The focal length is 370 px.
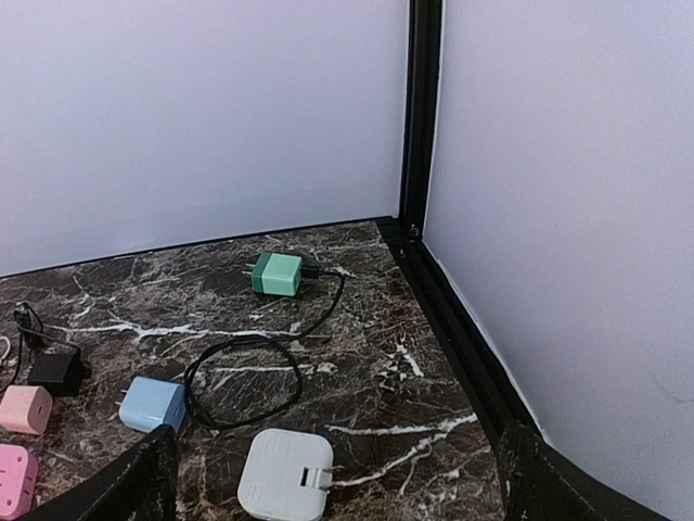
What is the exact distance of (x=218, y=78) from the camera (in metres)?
0.37

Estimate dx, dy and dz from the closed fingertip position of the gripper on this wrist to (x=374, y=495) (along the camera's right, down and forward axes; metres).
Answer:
(0.025, 0.106, 0.123)

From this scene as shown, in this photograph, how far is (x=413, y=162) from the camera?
1.529 ft

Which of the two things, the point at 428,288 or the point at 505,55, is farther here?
the point at 428,288

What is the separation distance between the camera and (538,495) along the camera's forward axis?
0.228 ft

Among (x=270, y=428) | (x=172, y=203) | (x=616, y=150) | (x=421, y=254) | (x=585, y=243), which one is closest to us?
(x=616, y=150)

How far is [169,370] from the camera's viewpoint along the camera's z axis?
300mm

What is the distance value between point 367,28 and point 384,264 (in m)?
0.28

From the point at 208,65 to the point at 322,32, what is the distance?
0.440 feet

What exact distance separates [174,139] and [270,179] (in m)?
0.13

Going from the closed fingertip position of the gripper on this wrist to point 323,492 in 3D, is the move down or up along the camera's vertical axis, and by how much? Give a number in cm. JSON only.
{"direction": "down", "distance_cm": 9.7}

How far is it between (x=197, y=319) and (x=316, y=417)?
16.0cm

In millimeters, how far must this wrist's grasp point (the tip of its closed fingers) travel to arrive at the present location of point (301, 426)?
185

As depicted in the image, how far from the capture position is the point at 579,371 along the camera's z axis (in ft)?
0.78

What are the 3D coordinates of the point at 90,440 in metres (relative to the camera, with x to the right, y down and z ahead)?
(-0.204, 0.148, 0.236)

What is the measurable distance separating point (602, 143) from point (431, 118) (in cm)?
26.4

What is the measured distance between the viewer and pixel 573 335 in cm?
24.4

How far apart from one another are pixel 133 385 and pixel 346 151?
1.189ft

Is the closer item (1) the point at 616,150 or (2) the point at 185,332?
(1) the point at 616,150

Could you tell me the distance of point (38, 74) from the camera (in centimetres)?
30.2

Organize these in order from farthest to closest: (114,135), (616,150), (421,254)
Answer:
(421,254) > (114,135) > (616,150)

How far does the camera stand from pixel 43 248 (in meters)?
0.43

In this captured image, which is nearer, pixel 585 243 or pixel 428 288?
pixel 585 243

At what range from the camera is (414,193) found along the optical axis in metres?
0.49

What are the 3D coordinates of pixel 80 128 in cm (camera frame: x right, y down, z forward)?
(-31.2, -16.1, 35.8)

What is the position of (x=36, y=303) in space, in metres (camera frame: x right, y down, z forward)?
(-0.383, 0.054, 0.364)

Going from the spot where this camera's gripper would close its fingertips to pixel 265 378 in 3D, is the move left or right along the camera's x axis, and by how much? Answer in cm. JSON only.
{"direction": "left", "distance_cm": 6.1}
